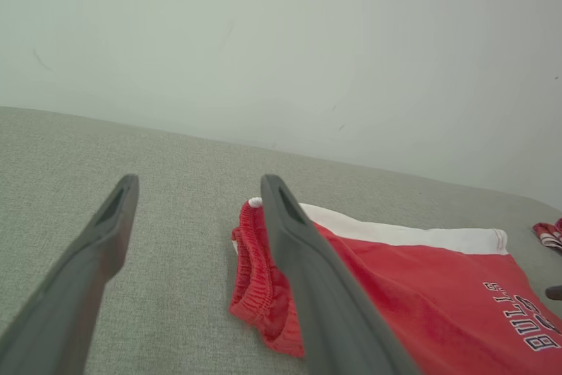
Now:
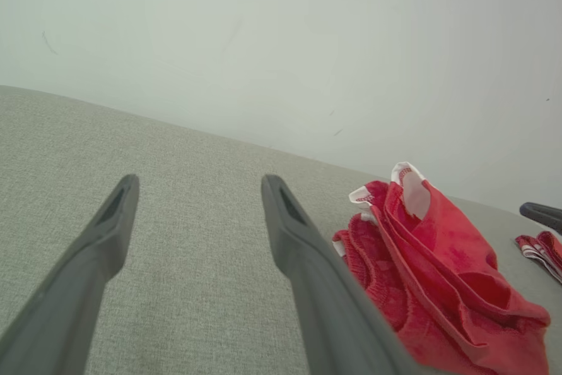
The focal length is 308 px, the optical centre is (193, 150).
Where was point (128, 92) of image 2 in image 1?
[124, 102]
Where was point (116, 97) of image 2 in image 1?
[112, 108]
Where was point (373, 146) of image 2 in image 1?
[378, 138]
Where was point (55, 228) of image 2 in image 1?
[52, 258]
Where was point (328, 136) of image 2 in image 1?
[332, 132]
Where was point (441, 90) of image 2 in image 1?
[445, 76]
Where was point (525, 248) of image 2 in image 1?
[543, 236]
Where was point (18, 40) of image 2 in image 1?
[9, 58]
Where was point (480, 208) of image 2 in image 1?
[494, 195]
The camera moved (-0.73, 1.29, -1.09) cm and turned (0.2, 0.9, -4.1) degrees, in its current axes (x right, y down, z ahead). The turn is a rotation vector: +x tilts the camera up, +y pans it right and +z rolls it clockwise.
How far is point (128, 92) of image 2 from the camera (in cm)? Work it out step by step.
Match in image 1: (124, 102)
Lens distortion: small
With the camera's turn undone = (124, 102) rotated by (-0.2, -0.9, 4.1) degrees = (123, 98)
Shift in y = 98 - 92 = 6 px, too small to triangulate
Depth ≈ 56.2 cm
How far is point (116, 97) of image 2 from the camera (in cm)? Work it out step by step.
Match in image 1: (112, 108)
Lens distortion: small
With the camera's turn undone = (112, 108) rotated by (-0.2, -0.9, 4.1) degrees = (110, 103)
Shift in x = 110 - 116 = -6 px, too small to triangulate
Depth ≈ 56.7 cm
